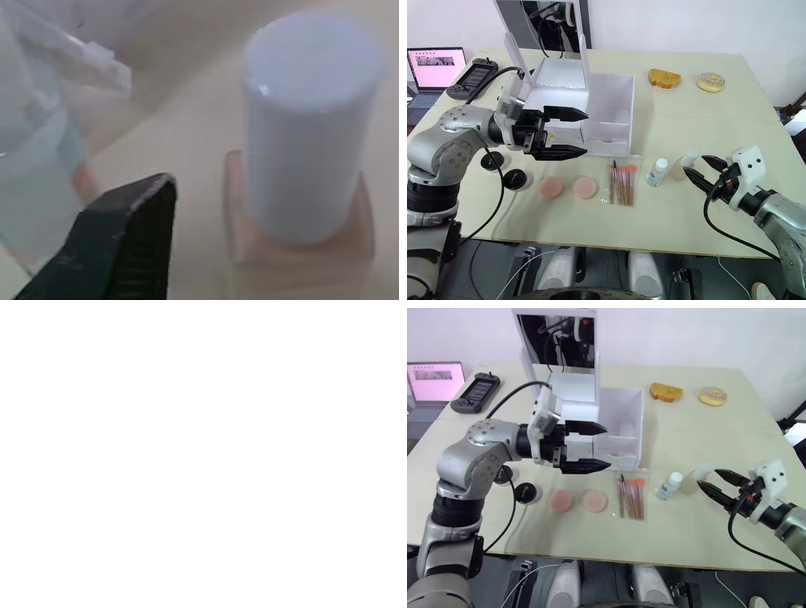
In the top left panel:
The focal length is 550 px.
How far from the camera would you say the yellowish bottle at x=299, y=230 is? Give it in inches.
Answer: 4.3 inches.
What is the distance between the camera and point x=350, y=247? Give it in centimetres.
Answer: Somewhere near 11.3 centimetres.
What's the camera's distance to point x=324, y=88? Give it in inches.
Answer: Point x=324, y=88 sits about 3.3 inches away.
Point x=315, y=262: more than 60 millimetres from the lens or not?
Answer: yes
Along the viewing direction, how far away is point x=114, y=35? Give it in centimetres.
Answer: 25.0 centimetres, roughly.
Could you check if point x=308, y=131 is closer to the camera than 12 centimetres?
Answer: yes
